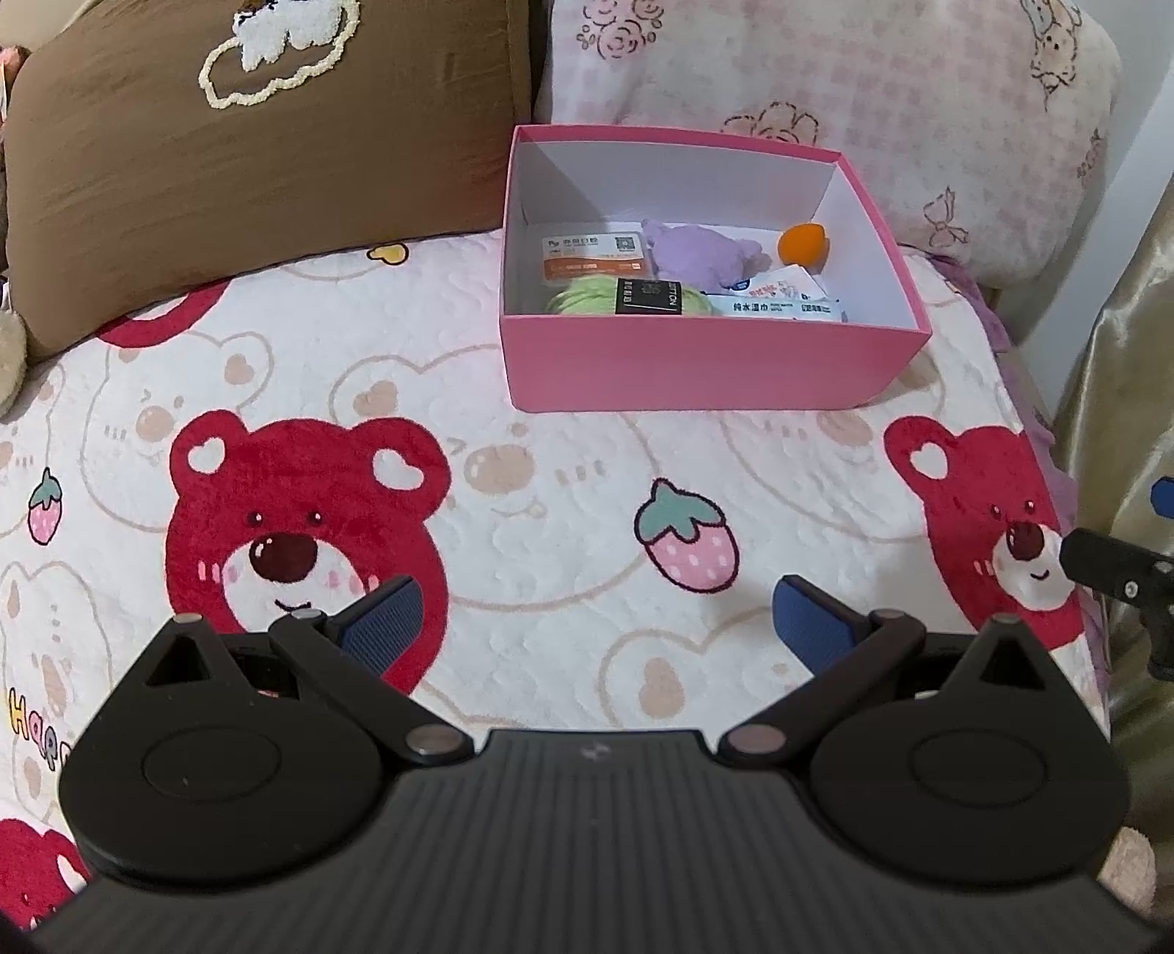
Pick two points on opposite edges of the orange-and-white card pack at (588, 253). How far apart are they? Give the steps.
True size ≈ 8.4 cm
Edge pixels: (541, 257), (646, 249)
Size in the image = √((646 − 541)² + (257 − 249)²) = 105 px
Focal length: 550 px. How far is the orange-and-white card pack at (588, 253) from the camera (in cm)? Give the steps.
Distance = focal length × true size ÷ size in the image = 550 × 8.4 ÷ 105 = 44.0 cm
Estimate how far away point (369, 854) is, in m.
0.04
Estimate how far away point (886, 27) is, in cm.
30.0
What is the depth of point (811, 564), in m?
0.35
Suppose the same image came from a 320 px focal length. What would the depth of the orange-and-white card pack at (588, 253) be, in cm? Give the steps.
Distance = focal length × true size ÷ size in the image = 320 × 8.4 ÷ 105 = 25.6 cm
